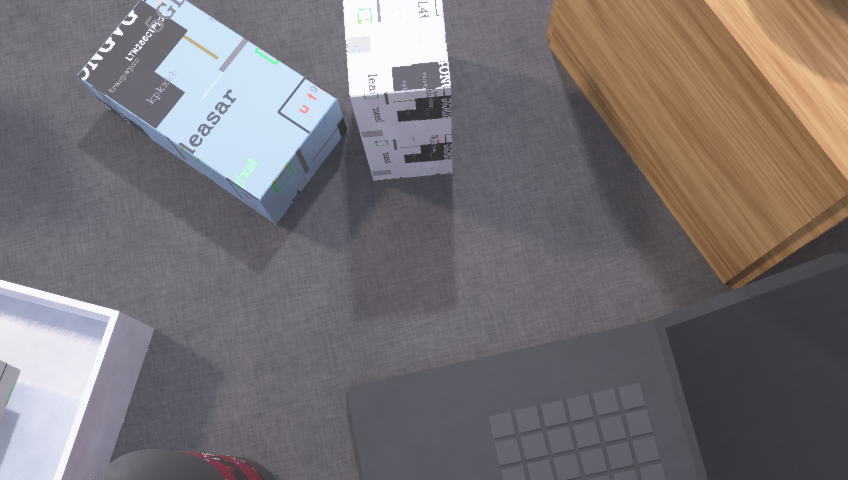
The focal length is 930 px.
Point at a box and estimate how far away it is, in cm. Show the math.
Pixel: (400, 85)
Edge pixels: (349, 91), (449, 83)
Apparent size = √((449 - 349)² + (91 - 83)²) = 100 px
Real size ≈ 6.1 cm
Depth = focal length × real size / apparent size = 930 × 6.1 / 100 = 56.7 cm
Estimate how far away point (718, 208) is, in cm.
62.7
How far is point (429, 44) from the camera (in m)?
0.571
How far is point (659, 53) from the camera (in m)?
0.577
